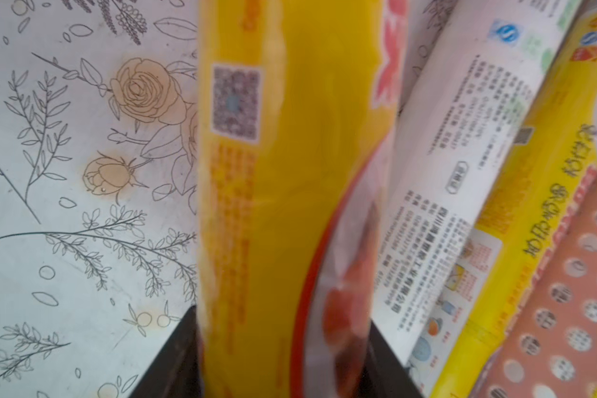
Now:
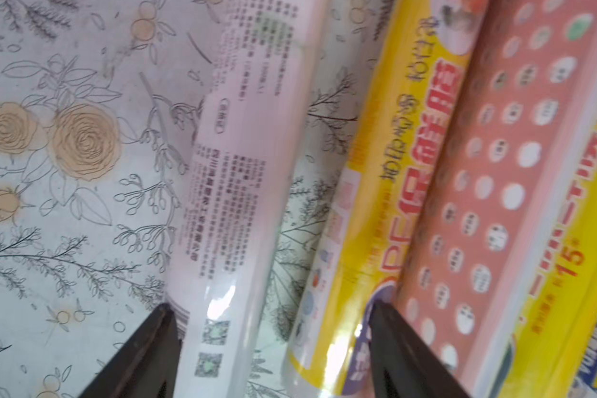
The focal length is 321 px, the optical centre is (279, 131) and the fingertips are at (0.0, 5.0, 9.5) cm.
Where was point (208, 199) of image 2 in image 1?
[424, 255]
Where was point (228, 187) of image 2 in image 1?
[446, 246]
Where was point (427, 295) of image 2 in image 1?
[538, 362]
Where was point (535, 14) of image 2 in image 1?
out of view
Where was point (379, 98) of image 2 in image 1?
[529, 178]
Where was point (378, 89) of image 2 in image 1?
[529, 170]
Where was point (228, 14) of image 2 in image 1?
[478, 78]
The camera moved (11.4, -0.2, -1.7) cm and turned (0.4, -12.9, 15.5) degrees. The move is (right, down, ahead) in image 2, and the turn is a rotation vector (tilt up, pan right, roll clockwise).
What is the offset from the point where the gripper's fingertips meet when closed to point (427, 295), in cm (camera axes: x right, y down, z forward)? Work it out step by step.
In image 1: (538, 362)
Lens distortion: small
With the camera's turn undone = (538, 362) rotated by (-0.4, 12.9, -15.5) degrees = (766, 321)
Parallax in x = 766 − 427 = 339 px
Pixels from centre = 766 − 279 = 487 px
Depth = (focal length × move right − pixels from centre × move ahead) ÷ parallax = (321 × 11.4 − 487 × (-1.7)) ÷ 339 = (3659.4 − (-827.9)) ÷ 339 = 4487.3 ÷ 339 = 13.2 cm
Right of the camera ≈ 6.1 cm
Down from the camera ≈ 6.3 cm
Offset = (right, down, depth) − fingertips = (6.1, 6.3, 13.2) − (0.0, 5.0, 9.5) = (6.1, 1.3, 3.7) cm
Between the fingers? no
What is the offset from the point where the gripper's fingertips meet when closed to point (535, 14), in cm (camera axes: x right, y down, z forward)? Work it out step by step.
In image 1: out of view, so can't triangulate
Estimated depth ≈ 12.9 cm
Right of the camera ≈ 10.4 cm
Down from the camera ≈ -4.4 cm
Offset = (right, down, depth) − fingertips = (10.4, -4.4, 12.9) − (0.0, 5.0, 9.5) = (10.4, -9.4, 3.4) cm
Between the fingers? no
